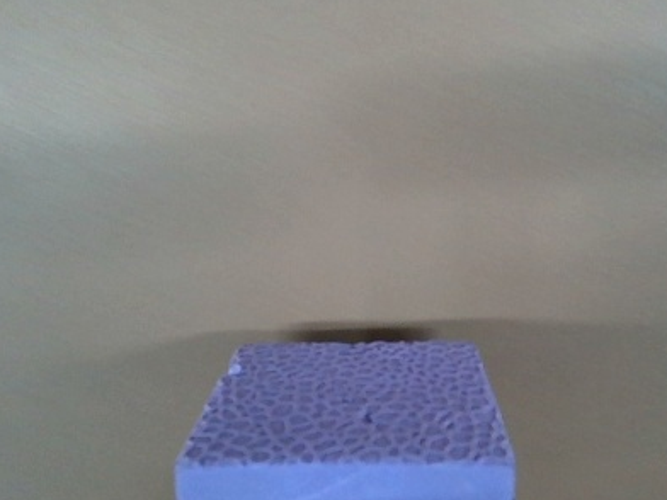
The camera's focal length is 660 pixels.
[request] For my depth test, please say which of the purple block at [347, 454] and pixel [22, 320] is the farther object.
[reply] pixel [22, 320]
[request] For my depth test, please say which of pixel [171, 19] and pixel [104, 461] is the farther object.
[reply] pixel [104, 461]
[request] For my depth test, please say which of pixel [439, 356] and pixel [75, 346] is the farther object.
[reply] pixel [75, 346]
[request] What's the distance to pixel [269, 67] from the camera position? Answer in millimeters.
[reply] 170 millimeters
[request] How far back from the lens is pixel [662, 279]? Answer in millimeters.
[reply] 174 millimeters
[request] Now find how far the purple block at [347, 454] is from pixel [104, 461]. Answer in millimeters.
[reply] 109 millimeters
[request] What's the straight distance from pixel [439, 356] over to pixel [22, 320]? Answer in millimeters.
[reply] 116 millimeters
